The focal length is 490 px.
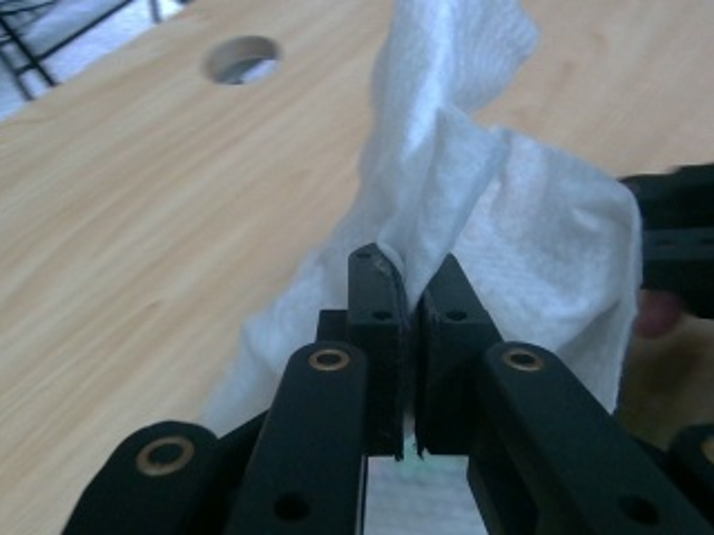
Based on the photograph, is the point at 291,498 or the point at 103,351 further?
the point at 103,351

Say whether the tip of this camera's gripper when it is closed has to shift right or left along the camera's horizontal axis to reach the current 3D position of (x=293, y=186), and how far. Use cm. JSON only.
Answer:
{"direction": "left", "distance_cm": 4.1}

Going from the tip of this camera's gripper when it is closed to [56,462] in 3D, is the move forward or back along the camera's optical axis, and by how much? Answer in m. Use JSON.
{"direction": "forward", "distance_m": 0.073}

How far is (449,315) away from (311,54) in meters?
0.27

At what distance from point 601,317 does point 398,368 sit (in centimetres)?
5.7

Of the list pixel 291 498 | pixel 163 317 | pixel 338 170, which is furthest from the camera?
pixel 338 170

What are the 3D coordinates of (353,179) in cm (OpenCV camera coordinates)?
(-0.2, -4.5, 24.6)

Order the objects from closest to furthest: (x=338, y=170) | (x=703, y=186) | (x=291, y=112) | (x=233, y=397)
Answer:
(x=703, y=186) → (x=233, y=397) → (x=338, y=170) → (x=291, y=112)

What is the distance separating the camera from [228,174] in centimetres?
25.6

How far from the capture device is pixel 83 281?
0.754 feet

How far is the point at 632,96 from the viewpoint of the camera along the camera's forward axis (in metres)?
0.26

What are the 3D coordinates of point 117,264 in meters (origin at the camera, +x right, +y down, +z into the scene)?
(-0.116, -0.002, 0.233)

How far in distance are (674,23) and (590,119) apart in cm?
9.9

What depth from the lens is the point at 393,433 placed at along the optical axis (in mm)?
79

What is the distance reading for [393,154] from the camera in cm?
10.2

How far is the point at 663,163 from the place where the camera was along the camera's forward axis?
0.23 m

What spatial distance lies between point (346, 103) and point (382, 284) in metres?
0.21

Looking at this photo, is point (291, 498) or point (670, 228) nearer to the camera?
point (291, 498)

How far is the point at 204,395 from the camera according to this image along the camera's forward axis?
19.5cm

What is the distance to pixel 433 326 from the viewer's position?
0.08 metres

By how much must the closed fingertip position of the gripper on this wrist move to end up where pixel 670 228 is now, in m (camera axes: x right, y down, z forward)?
(0.076, -0.018, 0.017)

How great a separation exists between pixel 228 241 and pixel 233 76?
13.2 centimetres

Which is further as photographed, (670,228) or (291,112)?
(291,112)

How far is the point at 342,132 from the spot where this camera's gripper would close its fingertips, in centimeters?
17.1

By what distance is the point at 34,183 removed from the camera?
0.27 metres

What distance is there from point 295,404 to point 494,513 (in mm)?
34

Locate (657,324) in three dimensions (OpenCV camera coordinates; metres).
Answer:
(0.097, 0.018, 0.157)
